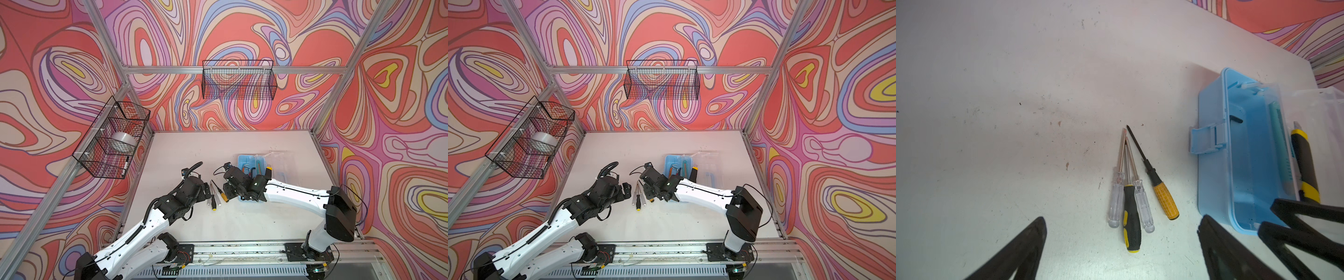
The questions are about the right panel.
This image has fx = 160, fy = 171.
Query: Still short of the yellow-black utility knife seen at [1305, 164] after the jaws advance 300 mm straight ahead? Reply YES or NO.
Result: NO
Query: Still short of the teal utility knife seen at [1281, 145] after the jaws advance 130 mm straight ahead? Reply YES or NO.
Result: YES
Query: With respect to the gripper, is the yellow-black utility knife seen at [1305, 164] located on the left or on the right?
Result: right
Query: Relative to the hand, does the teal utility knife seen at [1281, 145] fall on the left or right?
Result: right
